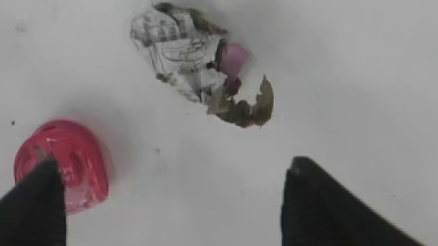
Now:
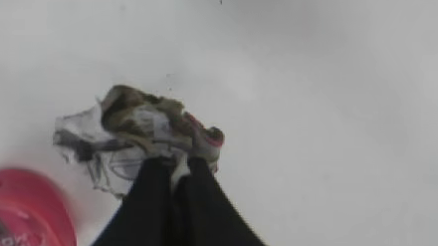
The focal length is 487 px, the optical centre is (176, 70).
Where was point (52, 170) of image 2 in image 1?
[94, 124]
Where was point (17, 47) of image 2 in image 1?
[80, 20]
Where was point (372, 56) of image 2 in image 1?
[353, 44]
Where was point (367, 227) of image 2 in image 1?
hidden
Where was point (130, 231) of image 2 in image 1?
on the gripper
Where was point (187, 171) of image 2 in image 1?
on the gripper
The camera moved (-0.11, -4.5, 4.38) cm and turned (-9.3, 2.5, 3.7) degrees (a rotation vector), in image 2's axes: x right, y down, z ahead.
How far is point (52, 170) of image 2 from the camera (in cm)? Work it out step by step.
Same point in image 1: (94, 124)
Lens distortion: small
Without the rotation = (94, 124) rotated by (9.3, -2.5, -3.7) degrees = (74, 51)
Shift in y = 51 - 170 = -119 px
Pixels from centre = 51 - 70 = -19 px
Depth = (focal length × move down - pixels from centre × move ahead) / shift = (487 × (-4.5) - (-19) × 4.38) / (-119) = (-2191.5 - (-83.22)) / (-119) = -2108.28 / (-119) = 17.7 cm
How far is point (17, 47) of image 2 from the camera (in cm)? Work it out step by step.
Same point in image 1: (80, 20)
Lens distortion: small
Without the rotation = (80, 20) rotated by (9.3, -2.5, -3.7) degrees = (49, -55)
Shift in y = -55 - 47 = -102 px
Pixels from centre = -55 - 70 = -125 px
Depth = (focal length × move down - pixels from centre × move ahead) / shift = (487 × (-4.5) - (-125) × 4.38) / (-102) = (-2191.5 - (-547.5)) / (-102) = -1644 / (-102) = 16.1 cm
